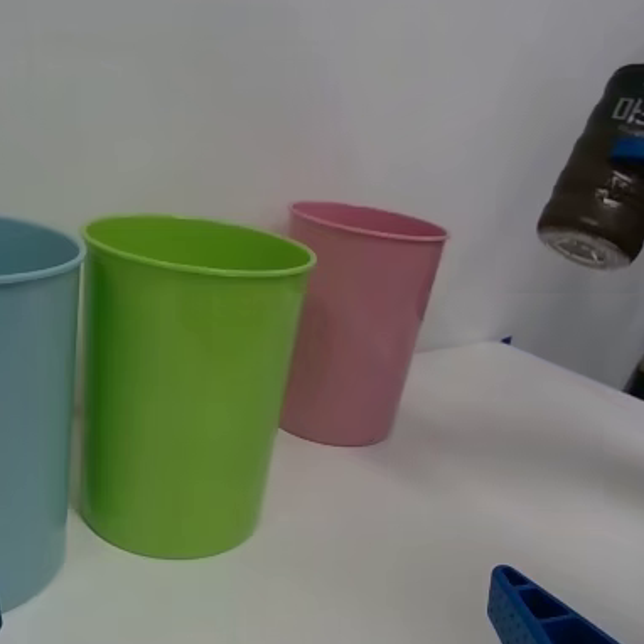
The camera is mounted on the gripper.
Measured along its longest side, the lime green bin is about 263 mm.
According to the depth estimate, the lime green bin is 401 mm from the camera.
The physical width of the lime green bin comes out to 135 mm.
